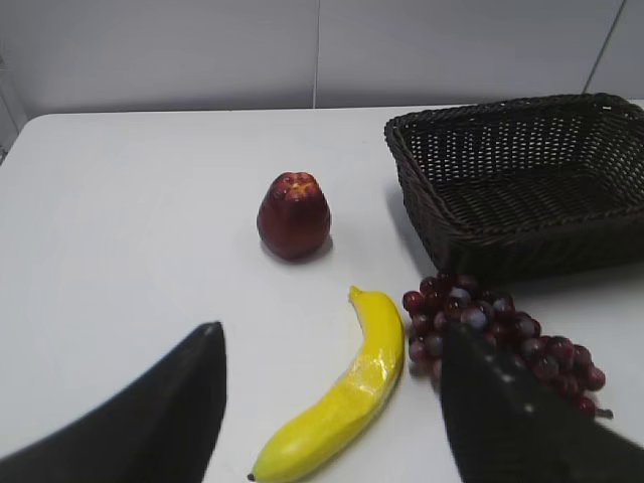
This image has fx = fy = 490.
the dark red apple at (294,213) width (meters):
0.073
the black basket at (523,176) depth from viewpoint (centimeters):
57.6
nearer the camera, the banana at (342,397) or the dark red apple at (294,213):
banana
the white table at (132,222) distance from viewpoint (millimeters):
529
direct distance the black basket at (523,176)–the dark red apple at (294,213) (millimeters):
288
